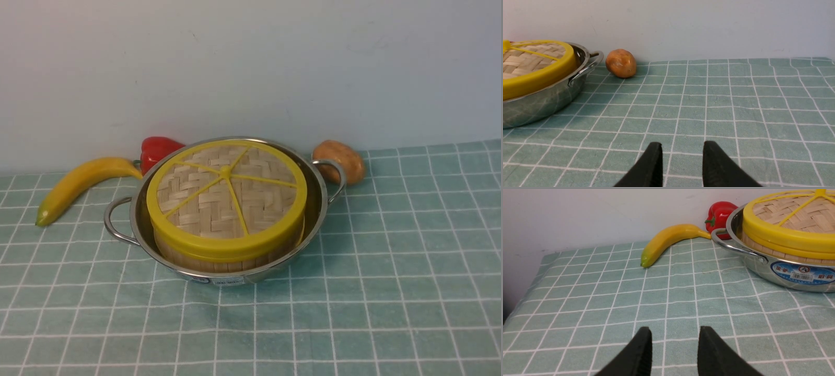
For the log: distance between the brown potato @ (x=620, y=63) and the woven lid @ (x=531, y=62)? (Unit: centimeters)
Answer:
16.5
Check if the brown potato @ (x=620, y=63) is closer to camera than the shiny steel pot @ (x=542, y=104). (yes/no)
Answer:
No
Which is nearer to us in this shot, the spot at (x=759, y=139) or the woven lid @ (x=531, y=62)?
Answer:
spot at (x=759, y=139)
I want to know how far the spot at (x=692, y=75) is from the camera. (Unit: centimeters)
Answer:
50.9
